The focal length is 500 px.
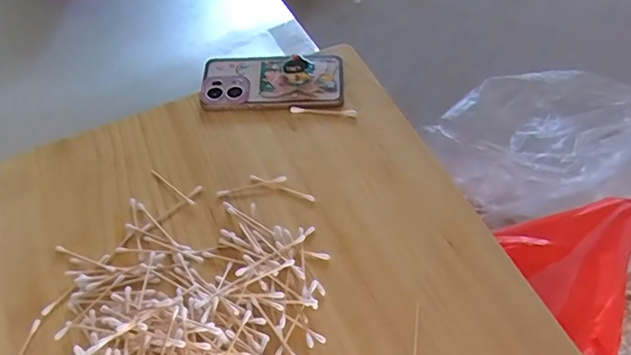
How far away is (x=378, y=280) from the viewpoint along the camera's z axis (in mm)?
446

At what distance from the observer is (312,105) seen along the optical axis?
563 mm

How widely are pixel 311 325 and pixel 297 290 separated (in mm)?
31

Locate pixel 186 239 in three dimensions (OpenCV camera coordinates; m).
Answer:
(-0.122, 0.058, 0.476)

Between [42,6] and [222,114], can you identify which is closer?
[222,114]

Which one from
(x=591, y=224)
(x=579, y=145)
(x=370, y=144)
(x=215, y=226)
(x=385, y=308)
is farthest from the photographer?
(x=579, y=145)

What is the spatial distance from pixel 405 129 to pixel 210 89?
0.229 m

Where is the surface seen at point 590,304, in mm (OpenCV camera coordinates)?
(347, 161, 634)

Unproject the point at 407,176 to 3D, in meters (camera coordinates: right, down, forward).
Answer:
(0.093, -0.001, 0.508)

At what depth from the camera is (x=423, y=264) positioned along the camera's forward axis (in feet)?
1.493

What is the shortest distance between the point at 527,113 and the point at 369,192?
56.3cm

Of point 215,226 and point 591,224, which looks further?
point 591,224

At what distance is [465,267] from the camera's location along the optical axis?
45.3 cm

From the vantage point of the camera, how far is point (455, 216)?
0.481 metres

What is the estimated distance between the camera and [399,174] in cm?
50.9

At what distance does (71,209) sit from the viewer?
1.629 feet

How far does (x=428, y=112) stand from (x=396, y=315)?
129.6cm

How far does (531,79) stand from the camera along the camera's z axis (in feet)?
2.915

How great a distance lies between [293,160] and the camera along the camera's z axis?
0.521 metres

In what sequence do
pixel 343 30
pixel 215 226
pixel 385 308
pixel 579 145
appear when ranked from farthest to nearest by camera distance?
1. pixel 343 30
2. pixel 579 145
3. pixel 215 226
4. pixel 385 308

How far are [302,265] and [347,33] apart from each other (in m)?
1.242

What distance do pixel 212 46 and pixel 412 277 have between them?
1.475 feet

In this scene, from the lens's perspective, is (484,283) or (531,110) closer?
(484,283)
